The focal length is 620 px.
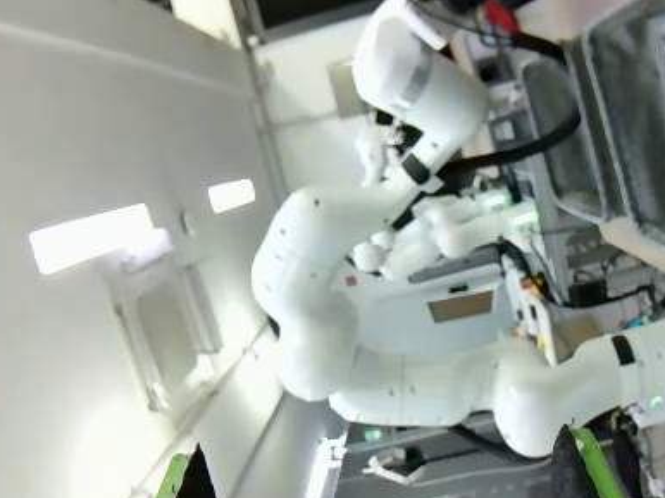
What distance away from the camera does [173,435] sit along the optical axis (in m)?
2.873

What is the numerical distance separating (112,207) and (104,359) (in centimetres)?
81.2

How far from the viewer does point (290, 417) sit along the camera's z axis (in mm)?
4532

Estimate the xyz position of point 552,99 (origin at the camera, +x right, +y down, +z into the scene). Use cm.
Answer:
(33.6, -23.5, 91.6)

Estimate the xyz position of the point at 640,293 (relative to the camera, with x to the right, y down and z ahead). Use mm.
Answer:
(1230, 169, 2319)

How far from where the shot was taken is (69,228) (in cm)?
258.8

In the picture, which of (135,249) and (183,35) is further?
(183,35)

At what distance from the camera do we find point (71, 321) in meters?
2.411

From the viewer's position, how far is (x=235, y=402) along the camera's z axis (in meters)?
3.699

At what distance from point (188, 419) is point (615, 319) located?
2.105 m

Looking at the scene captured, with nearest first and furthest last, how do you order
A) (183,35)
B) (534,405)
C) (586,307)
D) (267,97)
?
1. (534,405)
2. (586,307)
3. (183,35)
4. (267,97)

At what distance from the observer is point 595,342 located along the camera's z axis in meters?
0.888

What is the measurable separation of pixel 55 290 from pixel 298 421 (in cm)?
269.9

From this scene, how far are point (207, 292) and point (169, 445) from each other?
1.127 metres

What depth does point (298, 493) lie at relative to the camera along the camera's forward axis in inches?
163.88

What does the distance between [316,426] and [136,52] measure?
313.5 cm

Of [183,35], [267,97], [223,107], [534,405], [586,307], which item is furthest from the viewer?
[267,97]

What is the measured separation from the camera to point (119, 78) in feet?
11.351

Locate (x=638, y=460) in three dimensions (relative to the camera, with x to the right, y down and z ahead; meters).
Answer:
(1.630, 1.120, 2.962)

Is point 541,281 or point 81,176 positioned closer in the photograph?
point 541,281

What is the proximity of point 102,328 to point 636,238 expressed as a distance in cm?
231.0

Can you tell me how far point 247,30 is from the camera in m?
6.116

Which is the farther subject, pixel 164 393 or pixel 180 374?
pixel 180 374
